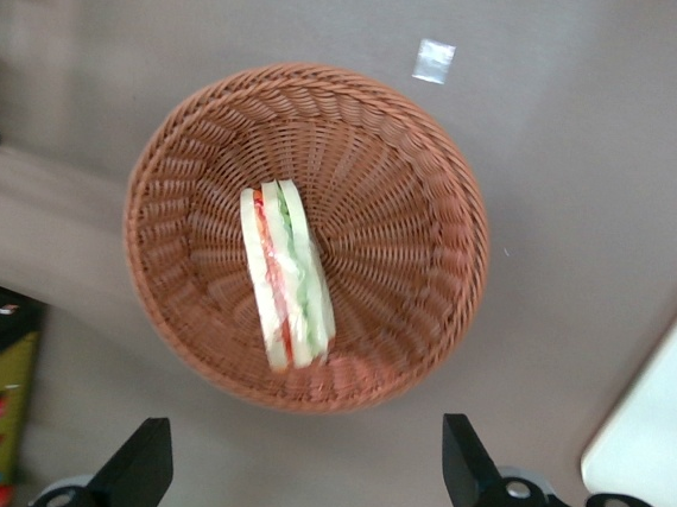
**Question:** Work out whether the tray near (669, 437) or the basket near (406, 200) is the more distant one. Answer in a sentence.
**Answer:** The tray sits farther back.

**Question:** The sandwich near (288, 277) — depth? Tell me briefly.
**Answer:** Roughly 343 mm from the viewpoint.

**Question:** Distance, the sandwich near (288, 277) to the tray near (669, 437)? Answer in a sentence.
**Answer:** The distance is about 425 mm.

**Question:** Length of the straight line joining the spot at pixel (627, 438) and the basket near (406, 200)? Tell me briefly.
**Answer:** Straight line: 340 mm.

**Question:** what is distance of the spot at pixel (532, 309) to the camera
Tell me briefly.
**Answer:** Roughly 432 mm from the viewpoint.

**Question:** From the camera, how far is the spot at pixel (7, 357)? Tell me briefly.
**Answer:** 428 mm or so.

